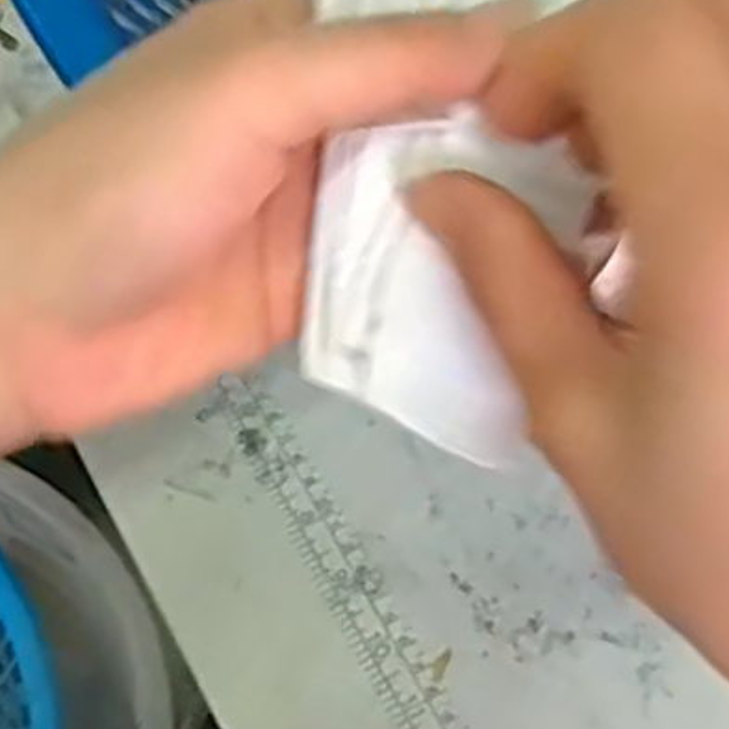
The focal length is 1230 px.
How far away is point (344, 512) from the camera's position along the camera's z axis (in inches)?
17.80

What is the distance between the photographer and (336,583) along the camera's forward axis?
44.0 cm

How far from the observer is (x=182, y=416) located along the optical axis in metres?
0.468

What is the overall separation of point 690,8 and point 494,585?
0.896ft

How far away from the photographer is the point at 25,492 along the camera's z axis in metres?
0.915

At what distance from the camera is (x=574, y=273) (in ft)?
0.763

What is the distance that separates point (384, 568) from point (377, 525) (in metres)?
0.016

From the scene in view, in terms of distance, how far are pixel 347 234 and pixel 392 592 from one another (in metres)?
0.208

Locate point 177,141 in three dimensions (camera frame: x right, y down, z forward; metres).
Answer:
(-0.033, -0.039, 0.216)

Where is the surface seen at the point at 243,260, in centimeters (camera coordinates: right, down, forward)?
(-2.7, -2.3, 27.1)

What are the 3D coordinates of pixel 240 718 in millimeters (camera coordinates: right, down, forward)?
(-44, 124, 419)

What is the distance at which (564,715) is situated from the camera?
0.421 meters

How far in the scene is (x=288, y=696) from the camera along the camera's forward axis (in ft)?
1.381

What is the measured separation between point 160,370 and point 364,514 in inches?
8.26

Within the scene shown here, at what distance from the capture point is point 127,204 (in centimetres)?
21.7

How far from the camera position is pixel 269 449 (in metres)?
0.463
